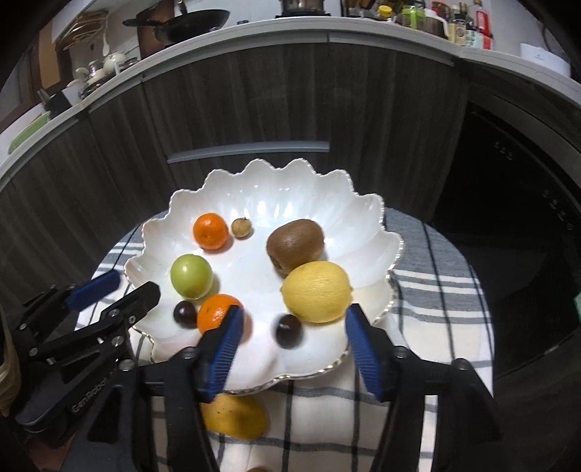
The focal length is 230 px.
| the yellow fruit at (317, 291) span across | 0.058 metres |
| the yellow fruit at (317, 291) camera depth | 0.176 metres |
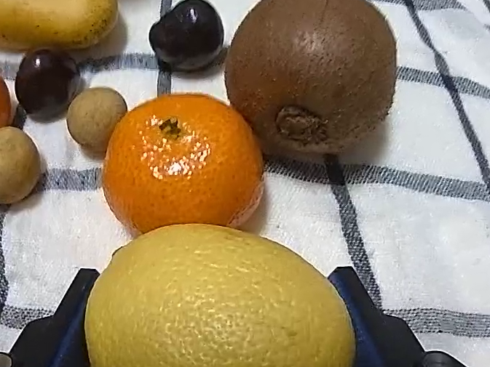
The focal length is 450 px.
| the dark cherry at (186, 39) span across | 0.028 metres |
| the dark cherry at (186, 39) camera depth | 0.164 metres |
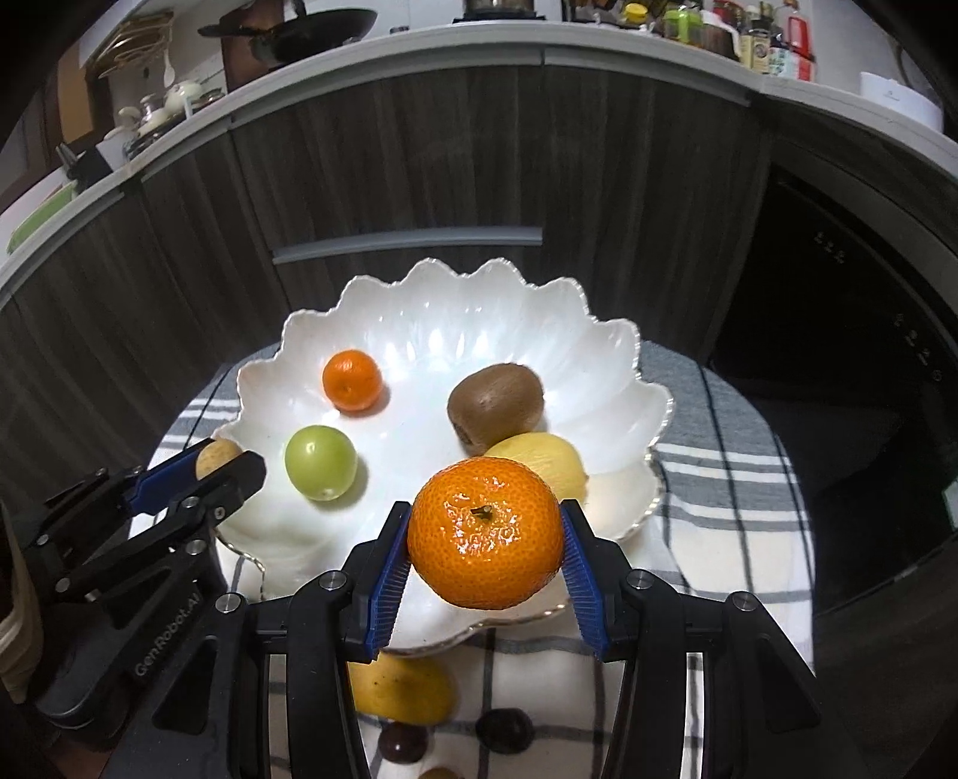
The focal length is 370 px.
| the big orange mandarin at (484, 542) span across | 0.044 metres |
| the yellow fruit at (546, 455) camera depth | 0.181 metres |
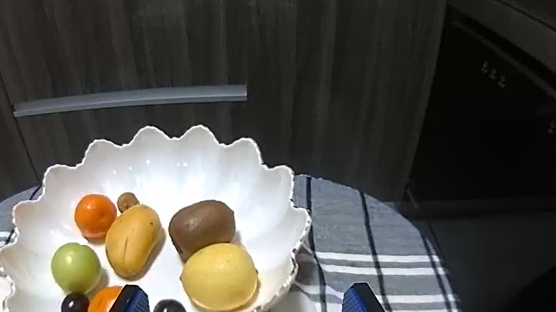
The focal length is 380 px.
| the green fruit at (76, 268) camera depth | 0.296 metres |
